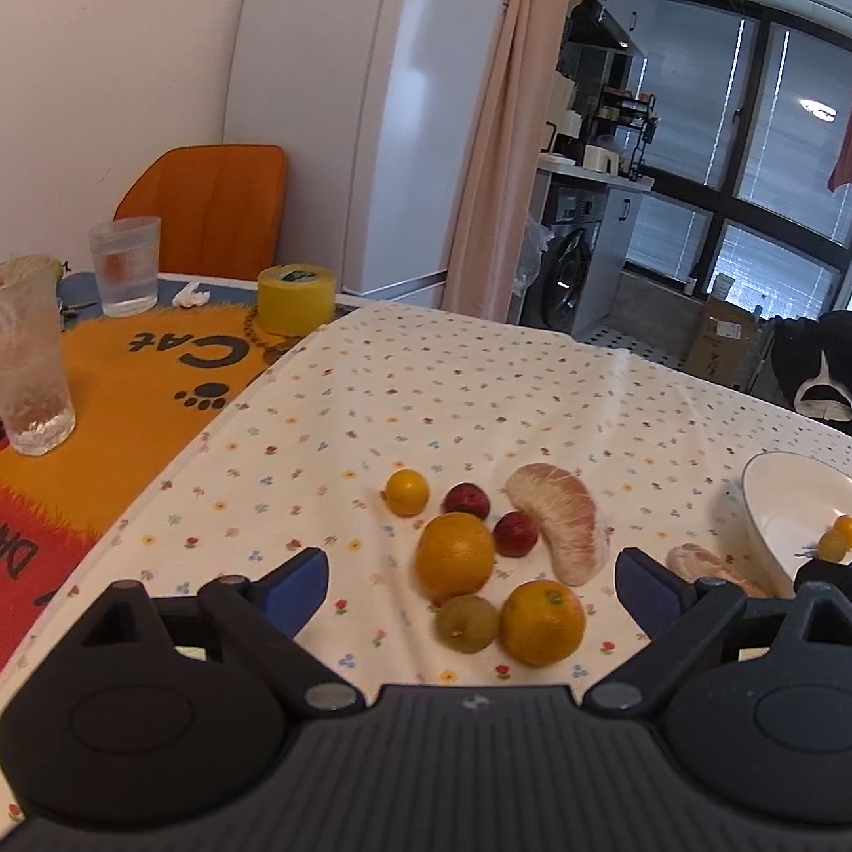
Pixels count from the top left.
Suppose the small yellow fruit at <404, 492> got nudged directly toward the long peeled pomelo segment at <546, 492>. Would it move to the left or right in the image?
A: right B: left
A
If the true camera distance of the long peeled pomelo segment were mistakenly recorded as the distance of the orange at <542, 617>, would the recorded value for the orange at <542, 617> be too high or too low?
A: too low B: too high
B
In the camera image, which way does the gripper travel when it goes straight from the orange at <542, 617> over to the yellow tape roll: right or left?
A: left B: right
A
The yellow tape roll would fall on which page of a book spread, right or left, if the image is printed mirrored?
A: right B: left
A
Is it true or false that the small yellow fruit at <404, 492> lies on the side of the long peeled pomelo segment opposite the right?
A: true B: false
A
If a depth image from this camera shows near things brighter, would the orange at <542, 617> appear brighter than the yellow tape roll?
A: yes B: no
A
